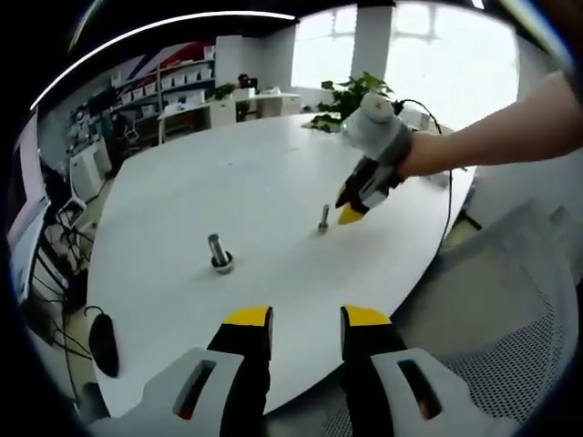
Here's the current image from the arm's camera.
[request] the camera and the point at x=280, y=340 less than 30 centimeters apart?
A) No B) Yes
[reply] B
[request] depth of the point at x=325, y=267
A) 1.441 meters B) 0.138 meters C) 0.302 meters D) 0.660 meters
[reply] C
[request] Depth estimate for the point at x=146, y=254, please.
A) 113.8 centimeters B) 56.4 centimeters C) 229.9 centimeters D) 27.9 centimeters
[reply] D
